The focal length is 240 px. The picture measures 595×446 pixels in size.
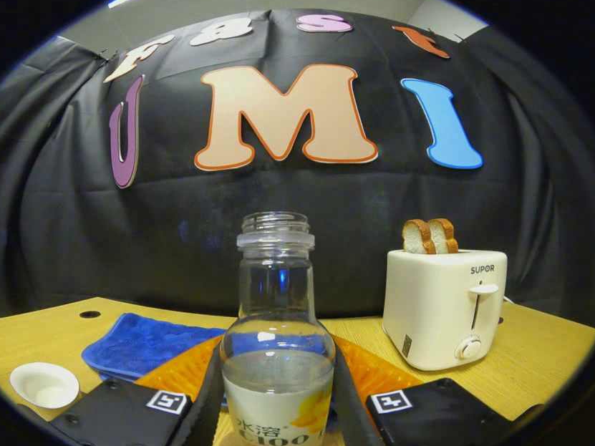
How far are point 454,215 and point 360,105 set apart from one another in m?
0.33

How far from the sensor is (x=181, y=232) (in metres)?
0.43

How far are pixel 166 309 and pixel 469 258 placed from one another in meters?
0.62

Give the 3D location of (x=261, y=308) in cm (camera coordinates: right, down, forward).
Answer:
(-1.7, 4.6, 9.9)

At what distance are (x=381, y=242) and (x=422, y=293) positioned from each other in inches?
7.63

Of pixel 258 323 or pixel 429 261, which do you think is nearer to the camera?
pixel 258 323

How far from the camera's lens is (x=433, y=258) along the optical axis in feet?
0.75

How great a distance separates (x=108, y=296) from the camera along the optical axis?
452 mm

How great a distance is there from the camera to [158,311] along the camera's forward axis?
1.448 feet

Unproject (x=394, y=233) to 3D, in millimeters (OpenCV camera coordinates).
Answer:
(190, 19, 414)

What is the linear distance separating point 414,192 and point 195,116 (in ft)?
1.65

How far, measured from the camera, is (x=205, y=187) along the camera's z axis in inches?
16.70

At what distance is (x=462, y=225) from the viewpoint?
397mm

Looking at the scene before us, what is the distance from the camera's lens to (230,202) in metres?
0.42

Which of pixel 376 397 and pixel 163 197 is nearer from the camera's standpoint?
pixel 376 397

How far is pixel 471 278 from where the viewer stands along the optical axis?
0.19 m
